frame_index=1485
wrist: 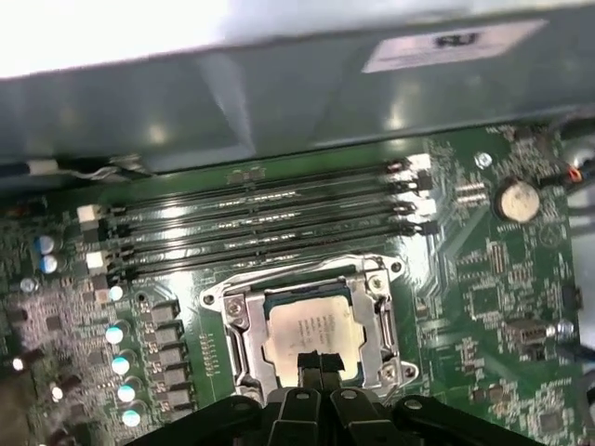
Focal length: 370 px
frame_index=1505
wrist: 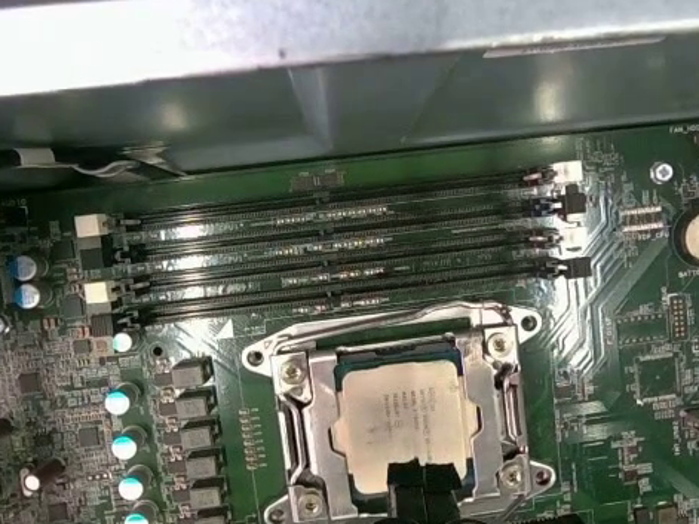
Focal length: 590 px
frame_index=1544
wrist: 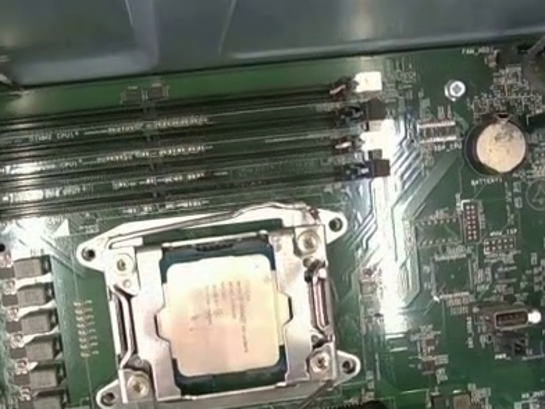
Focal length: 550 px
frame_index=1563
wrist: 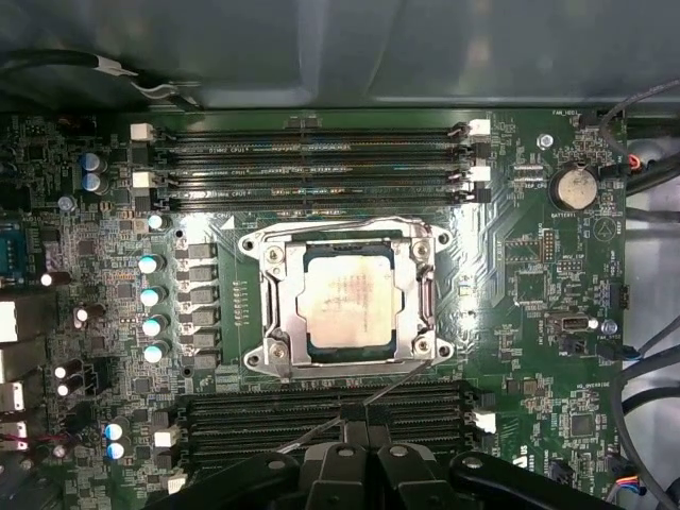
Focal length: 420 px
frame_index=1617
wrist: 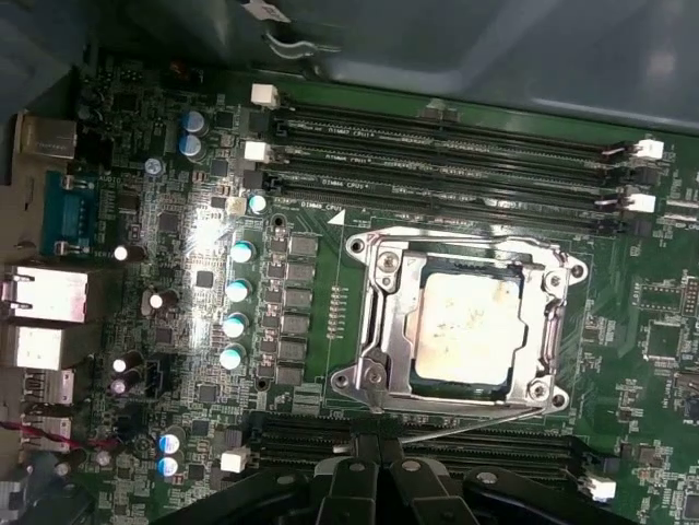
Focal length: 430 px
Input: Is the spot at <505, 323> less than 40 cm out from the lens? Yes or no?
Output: Yes.
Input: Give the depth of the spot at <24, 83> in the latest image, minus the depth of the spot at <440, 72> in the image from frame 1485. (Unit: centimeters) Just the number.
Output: 2.5
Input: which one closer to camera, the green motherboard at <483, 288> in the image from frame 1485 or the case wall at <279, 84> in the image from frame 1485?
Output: case wall
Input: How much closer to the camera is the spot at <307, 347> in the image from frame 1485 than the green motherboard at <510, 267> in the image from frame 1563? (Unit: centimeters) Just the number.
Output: 3.3
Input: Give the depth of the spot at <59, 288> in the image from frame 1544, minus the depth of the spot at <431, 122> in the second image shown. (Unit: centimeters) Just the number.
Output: 4.5
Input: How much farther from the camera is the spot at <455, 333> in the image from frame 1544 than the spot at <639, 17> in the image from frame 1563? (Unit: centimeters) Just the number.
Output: 10.3
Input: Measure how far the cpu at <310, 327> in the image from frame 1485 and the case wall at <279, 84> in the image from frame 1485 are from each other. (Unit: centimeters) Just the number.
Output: 12.7
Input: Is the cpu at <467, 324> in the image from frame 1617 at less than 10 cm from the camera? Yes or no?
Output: No.
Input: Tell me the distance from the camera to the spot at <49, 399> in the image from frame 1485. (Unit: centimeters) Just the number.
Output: 17.9
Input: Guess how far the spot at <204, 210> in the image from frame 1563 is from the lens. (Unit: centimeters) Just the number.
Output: 19.7
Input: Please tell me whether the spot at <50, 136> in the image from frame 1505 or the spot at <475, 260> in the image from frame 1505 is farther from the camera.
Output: spot at <475, 260> in the image from frame 1505
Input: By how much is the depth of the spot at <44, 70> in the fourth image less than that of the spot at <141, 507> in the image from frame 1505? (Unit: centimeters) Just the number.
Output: 5.6
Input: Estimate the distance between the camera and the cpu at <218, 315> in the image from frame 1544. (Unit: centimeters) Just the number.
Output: 20.1
